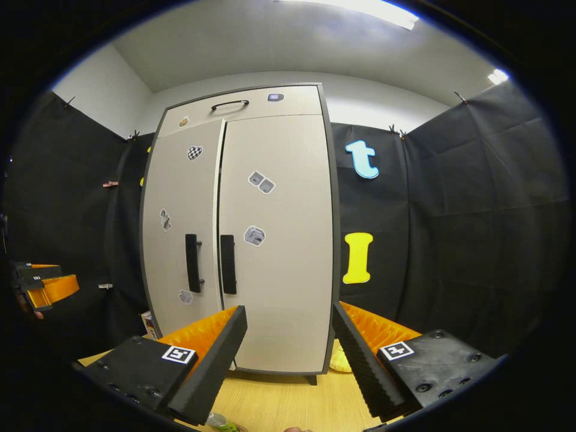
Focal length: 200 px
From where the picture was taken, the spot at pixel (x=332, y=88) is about one hundred thirty-seven centimetres away.
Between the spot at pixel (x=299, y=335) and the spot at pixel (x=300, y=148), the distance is fifty centimetres.
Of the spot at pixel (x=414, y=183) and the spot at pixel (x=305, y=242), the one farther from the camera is the spot at pixel (x=414, y=183).
